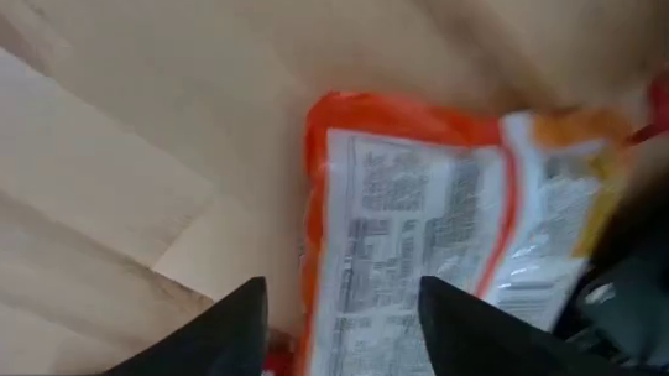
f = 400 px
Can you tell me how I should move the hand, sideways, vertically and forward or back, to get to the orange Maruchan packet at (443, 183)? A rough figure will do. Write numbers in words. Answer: three centimetres right; two centimetres up; two centimetres forward
